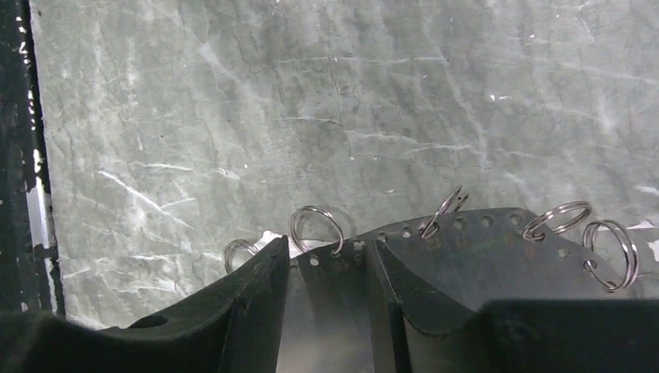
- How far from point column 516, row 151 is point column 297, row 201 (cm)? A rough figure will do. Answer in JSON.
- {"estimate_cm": 8}
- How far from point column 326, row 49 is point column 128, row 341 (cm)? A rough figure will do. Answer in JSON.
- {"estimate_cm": 14}
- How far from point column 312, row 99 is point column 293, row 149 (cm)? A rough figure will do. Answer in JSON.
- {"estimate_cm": 2}
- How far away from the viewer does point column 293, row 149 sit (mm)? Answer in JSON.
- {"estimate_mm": 166}
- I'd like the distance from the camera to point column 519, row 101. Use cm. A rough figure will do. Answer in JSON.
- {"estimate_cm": 14}
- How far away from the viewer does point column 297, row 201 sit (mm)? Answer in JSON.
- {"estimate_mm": 166}
